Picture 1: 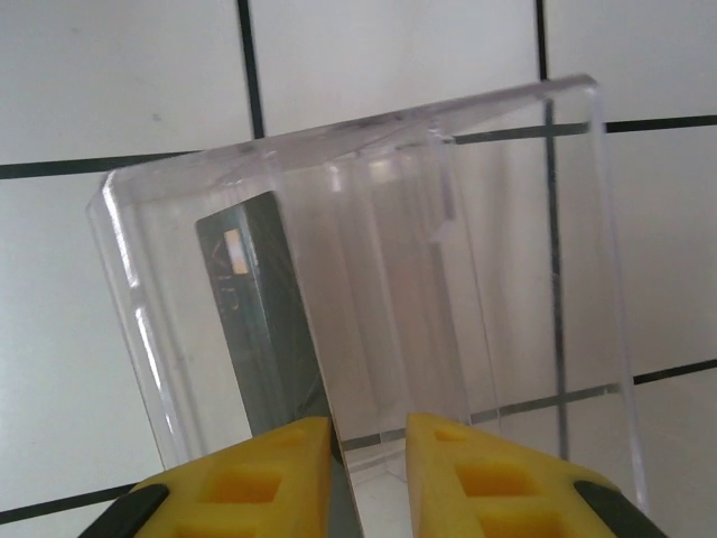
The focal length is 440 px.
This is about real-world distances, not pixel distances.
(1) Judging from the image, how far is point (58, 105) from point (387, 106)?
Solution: 9.6 cm
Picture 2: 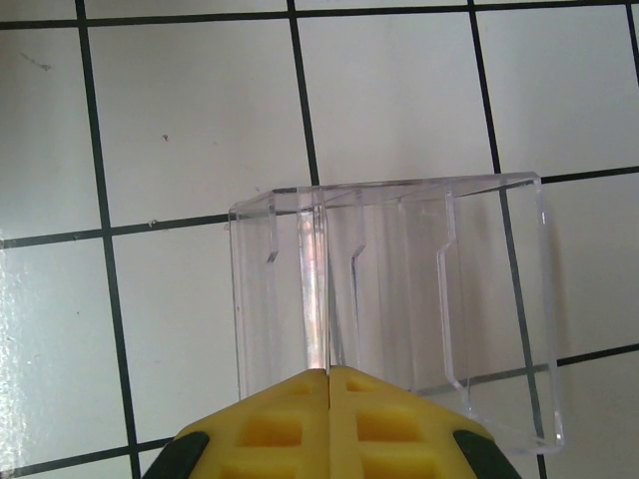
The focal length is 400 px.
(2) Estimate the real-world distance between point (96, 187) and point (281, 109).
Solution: 9.5 cm
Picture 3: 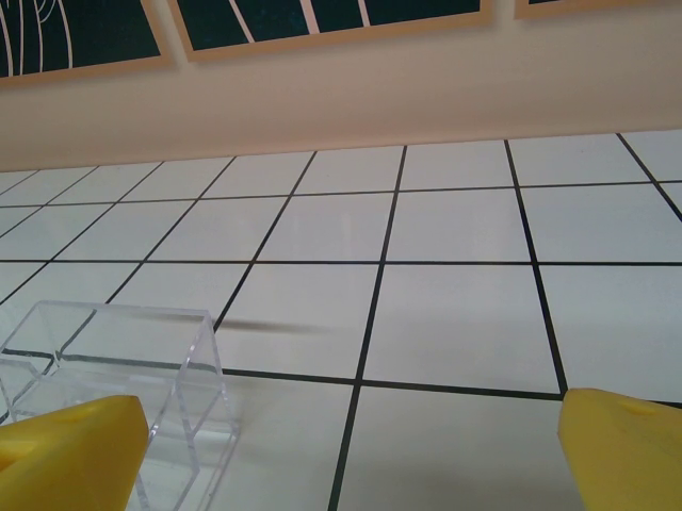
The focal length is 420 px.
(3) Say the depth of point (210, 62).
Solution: 47.6 cm
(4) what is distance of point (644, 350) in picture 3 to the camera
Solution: 21.0 cm
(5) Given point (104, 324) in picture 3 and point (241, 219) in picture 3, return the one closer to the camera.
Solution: point (104, 324) in picture 3
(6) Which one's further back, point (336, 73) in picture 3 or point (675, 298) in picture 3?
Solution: point (336, 73) in picture 3
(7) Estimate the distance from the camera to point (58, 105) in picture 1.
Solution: 12.2 cm
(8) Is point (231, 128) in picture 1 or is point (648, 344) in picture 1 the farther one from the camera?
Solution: point (648, 344) in picture 1
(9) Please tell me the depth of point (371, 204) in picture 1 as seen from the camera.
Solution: 14.1 cm
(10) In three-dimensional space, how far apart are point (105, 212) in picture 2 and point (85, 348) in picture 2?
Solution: 6.3 cm
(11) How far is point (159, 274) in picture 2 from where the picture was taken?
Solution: 18.4 cm
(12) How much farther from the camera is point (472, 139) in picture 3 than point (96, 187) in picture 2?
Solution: 27.9 cm
